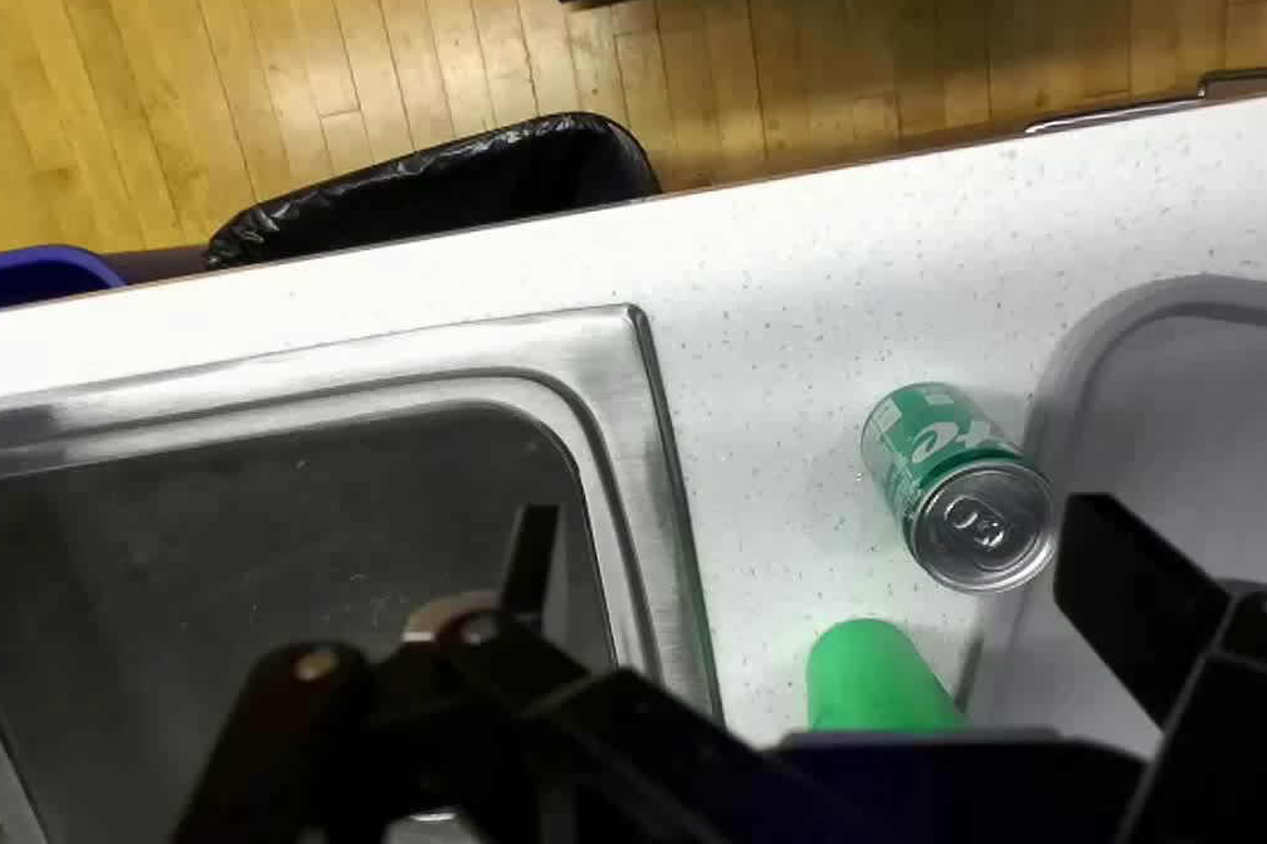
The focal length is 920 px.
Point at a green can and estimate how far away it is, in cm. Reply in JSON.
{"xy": [964, 489], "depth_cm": 33.8}
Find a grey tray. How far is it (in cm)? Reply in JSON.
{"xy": [1238, 395], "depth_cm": 42.2}
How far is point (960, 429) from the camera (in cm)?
36.2
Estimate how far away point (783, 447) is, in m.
0.443
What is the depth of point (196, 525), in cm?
61.1
